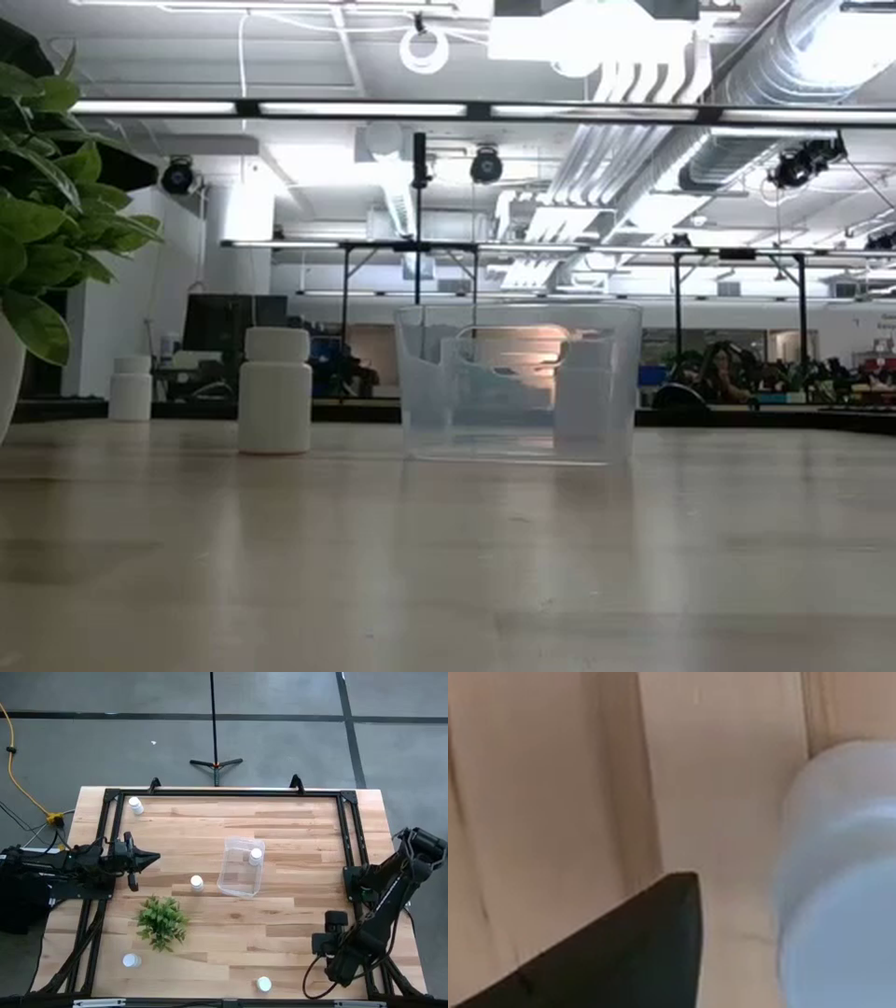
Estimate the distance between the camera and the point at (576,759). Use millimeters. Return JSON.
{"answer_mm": 187}
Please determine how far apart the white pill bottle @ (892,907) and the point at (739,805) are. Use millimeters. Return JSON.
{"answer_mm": 79}
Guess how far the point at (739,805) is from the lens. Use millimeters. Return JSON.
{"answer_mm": 182}
